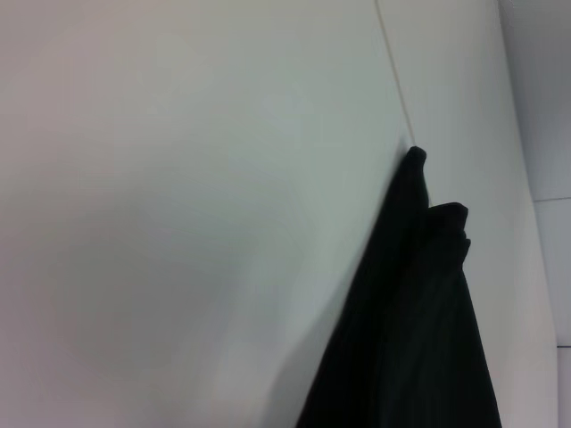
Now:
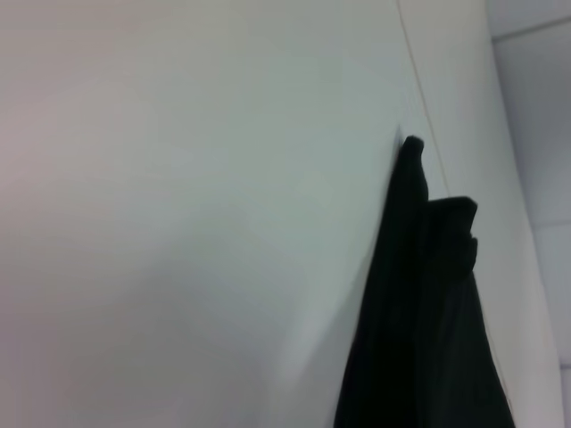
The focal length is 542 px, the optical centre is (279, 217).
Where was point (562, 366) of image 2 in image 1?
[560, 347]
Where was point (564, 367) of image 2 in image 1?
[562, 348]
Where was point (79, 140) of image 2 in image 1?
out of view
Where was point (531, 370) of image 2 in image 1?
[520, 361]
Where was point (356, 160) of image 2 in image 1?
[259, 131]
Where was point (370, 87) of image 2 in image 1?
[297, 34]
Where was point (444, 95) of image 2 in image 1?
[423, 53]
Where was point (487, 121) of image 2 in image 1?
[484, 86]
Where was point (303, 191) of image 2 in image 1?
[135, 177]
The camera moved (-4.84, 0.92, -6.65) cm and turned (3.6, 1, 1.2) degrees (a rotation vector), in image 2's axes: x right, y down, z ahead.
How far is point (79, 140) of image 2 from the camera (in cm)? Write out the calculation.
Same point in image 1: out of view, so can't triangulate
Depth by eye ≈ 11.4 cm
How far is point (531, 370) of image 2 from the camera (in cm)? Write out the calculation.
Same point in image 1: (520, 361)
Lens distortion: small
Corrected for the turn = (520, 361) rotated by (-3.6, -1, -1.2) degrees = (516, 392)
Disparity in y = 392 − 370 = 22 px
Pixels from centre = 392 − 217 = 175 px
Depth = (focal length × move down − pixels from centre × move ahead) ÷ disparity = (542 × 0.92 − 175 × (-6.65)) ÷ 22 = (498.64 − (-1163.75)) ÷ 22 = 1662.39 ÷ 22 = 75.6 cm
